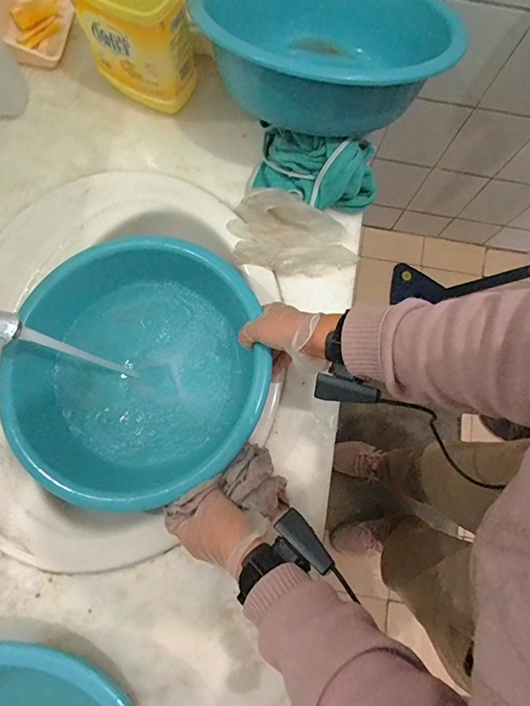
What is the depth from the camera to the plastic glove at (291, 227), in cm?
60.2
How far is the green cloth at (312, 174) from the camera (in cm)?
59.9
